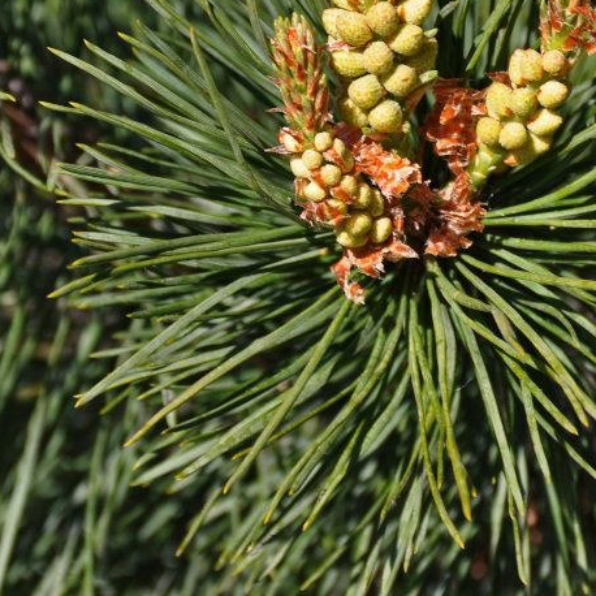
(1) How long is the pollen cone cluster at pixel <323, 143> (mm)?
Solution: Approximately 40 millimetres.
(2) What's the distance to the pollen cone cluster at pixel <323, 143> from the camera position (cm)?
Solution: 30.1 centimetres, roughly.
